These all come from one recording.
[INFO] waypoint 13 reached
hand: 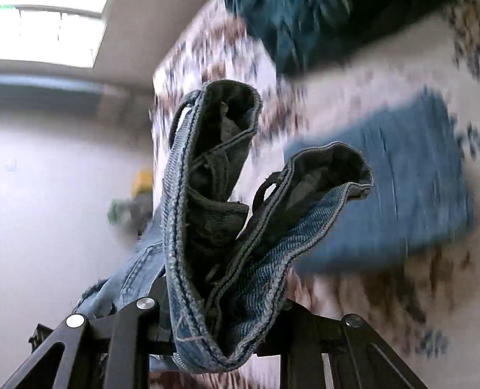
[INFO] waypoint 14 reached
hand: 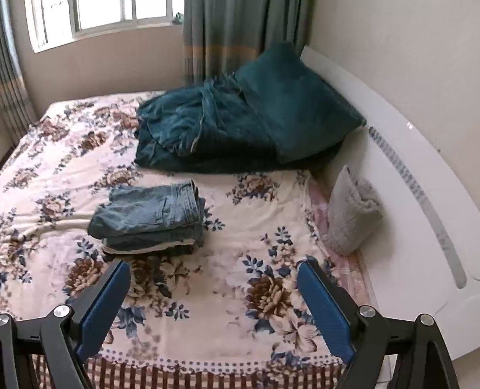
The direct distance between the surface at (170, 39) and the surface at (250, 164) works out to 1.41 m.
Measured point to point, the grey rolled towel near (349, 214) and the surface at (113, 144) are 1.28 m apart.
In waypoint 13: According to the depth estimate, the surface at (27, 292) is 1.45 m from the camera.
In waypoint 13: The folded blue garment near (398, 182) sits 0.28 m from the camera.
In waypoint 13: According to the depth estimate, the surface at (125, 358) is 0.04 m from the camera.
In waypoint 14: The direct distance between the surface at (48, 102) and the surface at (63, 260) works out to 2.13 m.
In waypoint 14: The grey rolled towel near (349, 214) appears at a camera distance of 0.85 m.
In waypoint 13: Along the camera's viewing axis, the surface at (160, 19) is 1.31 m out.
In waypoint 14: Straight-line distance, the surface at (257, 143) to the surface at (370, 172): 0.57 m.
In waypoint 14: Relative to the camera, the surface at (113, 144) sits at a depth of 1.20 m.
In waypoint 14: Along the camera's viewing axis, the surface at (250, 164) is 1.17 m out.
